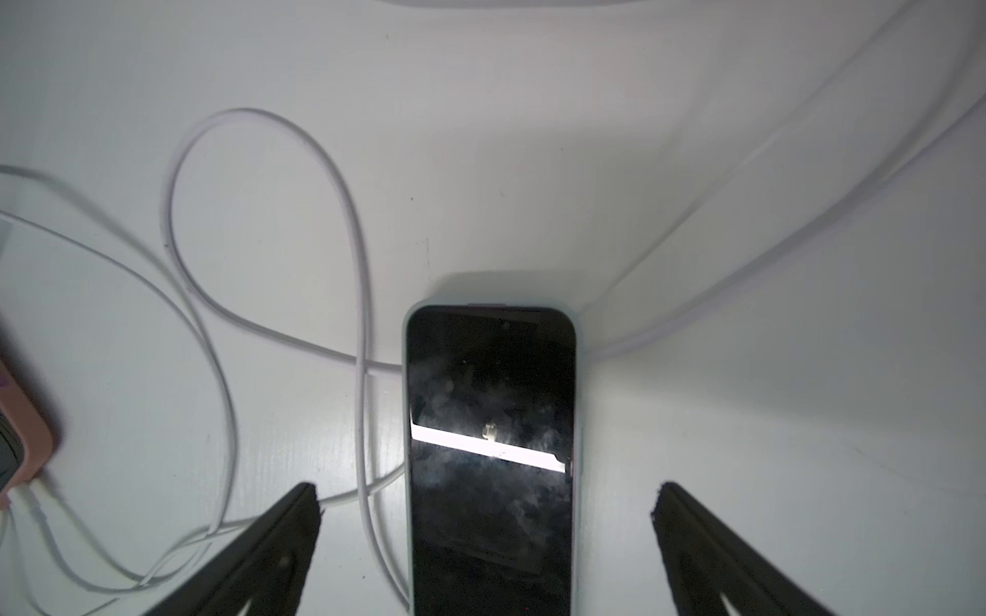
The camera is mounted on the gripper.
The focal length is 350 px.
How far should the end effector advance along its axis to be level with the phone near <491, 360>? 2.1 inches.
